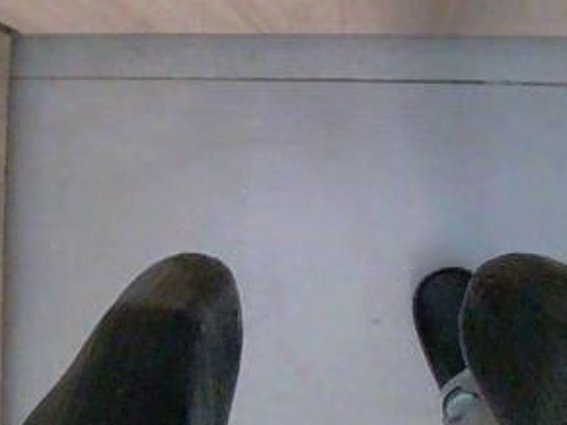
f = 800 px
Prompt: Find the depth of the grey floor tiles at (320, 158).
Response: ~0.686 metres

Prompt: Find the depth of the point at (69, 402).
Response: ~0.067 metres

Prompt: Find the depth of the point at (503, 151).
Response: ~0.666 metres

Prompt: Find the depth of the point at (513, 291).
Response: ~0.089 metres

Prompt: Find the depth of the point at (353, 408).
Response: ~0.687 metres

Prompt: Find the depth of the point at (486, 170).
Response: ~0.668 metres

